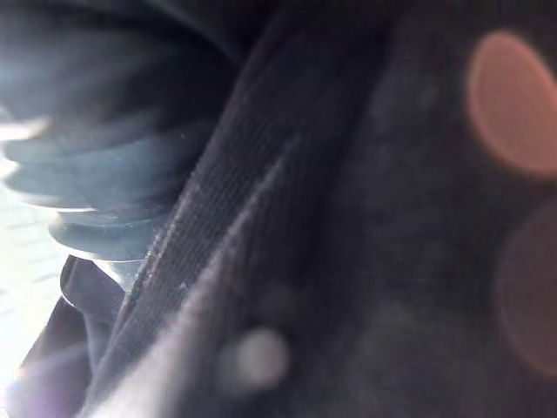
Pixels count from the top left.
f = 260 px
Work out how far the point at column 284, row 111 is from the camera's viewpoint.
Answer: 68 mm
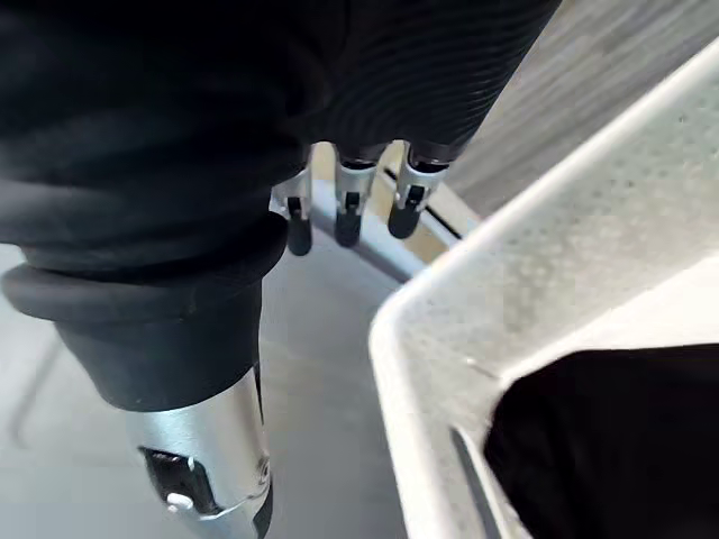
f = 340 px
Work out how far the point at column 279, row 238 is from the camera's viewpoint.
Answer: 66 mm
